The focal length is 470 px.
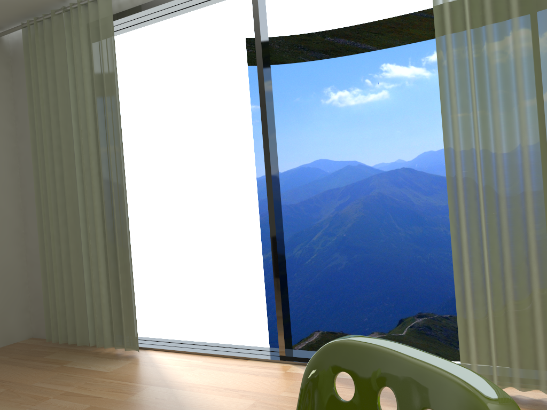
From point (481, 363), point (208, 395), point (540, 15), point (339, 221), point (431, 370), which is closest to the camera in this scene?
point (431, 370)

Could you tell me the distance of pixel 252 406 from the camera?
7.69 feet

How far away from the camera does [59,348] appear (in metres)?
3.69

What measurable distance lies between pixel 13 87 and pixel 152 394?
2993 mm

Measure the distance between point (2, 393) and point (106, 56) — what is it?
228 cm

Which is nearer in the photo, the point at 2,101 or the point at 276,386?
the point at 276,386

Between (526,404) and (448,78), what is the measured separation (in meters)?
1.57

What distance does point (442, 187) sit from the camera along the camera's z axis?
330 inches

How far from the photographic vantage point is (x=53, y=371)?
3.14 m

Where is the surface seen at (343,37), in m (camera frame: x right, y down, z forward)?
(1.32, -3.17, 8.96)

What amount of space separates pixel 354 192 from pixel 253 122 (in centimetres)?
236

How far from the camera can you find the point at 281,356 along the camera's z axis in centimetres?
300

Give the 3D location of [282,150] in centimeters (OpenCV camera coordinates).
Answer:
(18, -106, 917)

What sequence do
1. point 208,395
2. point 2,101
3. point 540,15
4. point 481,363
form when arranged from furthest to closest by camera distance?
point 2,101, point 208,395, point 481,363, point 540,15

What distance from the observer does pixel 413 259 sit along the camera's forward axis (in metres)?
8.63

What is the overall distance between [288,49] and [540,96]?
7.51m

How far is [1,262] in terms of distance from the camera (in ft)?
12.8

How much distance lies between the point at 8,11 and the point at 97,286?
2.23 meters

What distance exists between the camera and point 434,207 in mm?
8447

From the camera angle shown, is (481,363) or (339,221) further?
(339,221)

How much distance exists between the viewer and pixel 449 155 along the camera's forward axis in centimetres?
236

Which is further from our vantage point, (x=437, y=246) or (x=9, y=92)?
(x=437, y=246)

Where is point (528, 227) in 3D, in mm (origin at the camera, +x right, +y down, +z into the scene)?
(1182, 103, 2200)
